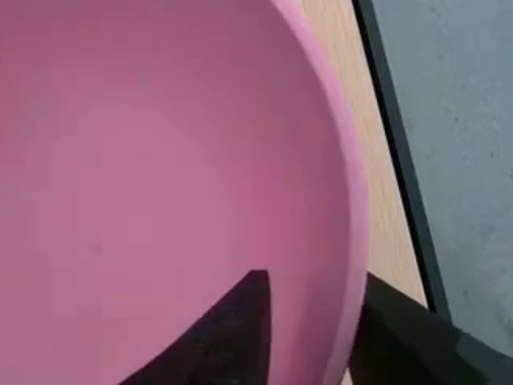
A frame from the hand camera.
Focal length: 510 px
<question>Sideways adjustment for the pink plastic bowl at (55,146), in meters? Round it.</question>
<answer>0.07m to the left</answer>
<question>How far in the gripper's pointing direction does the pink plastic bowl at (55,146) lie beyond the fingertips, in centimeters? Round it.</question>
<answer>5cm</answer>
